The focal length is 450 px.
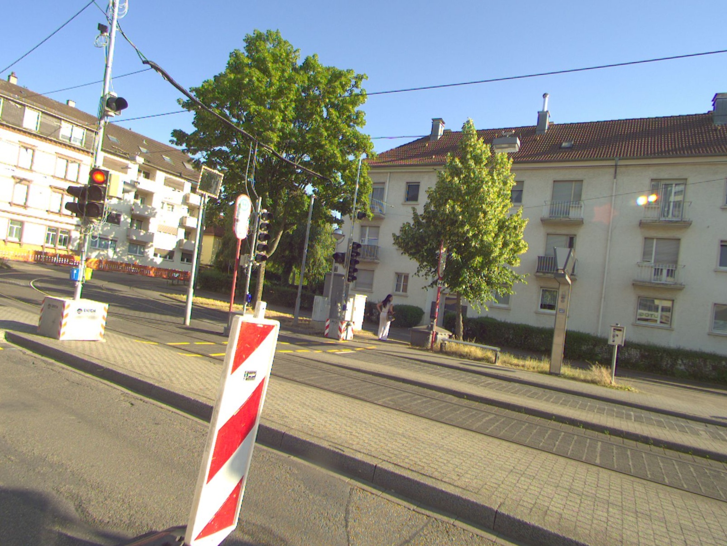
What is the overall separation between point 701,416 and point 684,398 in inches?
159

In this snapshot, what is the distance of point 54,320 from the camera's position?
23.4 feet

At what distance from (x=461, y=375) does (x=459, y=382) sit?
4.33 ft

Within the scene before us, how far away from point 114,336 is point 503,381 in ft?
29.6

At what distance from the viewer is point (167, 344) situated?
31.0ft

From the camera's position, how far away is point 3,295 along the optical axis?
45.6 feet

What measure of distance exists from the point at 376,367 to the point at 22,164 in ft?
151

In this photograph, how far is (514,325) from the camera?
21534 millimetres

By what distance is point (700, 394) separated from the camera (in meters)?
14.9

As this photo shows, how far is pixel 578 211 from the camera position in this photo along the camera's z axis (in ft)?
80.3

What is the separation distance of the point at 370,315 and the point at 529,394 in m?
15.8

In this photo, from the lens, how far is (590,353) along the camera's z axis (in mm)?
19941

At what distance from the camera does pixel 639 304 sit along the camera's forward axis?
2284 cm

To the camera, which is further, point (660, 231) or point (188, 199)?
point (188, 199)

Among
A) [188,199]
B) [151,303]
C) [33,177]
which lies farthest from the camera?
[188,199]

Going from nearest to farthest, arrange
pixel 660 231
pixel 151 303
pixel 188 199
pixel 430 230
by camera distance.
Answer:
1. pixel 430 230
2. pixel 151 303
3. pixel 660 231
4. pixel 188 199

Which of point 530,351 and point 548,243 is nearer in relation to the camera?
point 530,351

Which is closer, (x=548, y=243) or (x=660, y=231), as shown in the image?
(x=660, y=231)

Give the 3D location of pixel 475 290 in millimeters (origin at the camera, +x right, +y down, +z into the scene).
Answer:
(3862, 576, 15481)

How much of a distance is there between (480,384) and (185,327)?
801 cm

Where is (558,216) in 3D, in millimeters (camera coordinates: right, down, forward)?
(10580, -2939, 24631)

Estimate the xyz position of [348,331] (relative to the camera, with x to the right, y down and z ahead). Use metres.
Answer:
(-0.53, 1.93, 15.25)

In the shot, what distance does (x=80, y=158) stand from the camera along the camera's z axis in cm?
4516
